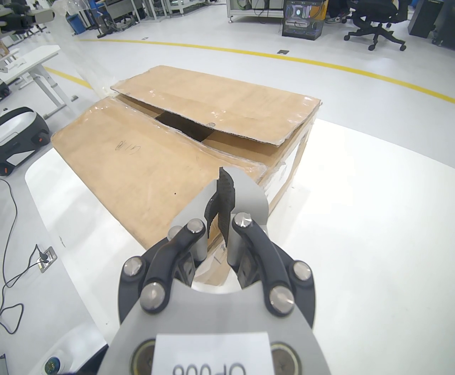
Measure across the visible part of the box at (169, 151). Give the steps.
Physical size ≈ 28.3 cm
Edges: (81, 179), (318, 107)
Size in the image = √((318 − 81)² + (179 − 107)²) = 248 px
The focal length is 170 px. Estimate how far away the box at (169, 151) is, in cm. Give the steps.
Distance = focal length × physical size / size in the image = 170 × 28.3 / 248 = 19.4 cm
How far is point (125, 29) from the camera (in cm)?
376.9
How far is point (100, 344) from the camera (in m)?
0.441
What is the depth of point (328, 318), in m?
0.210
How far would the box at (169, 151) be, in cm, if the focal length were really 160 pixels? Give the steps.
Distance = focal length × physical size / size in the image = 160 × 28.3 / 248 = 18.3 cm
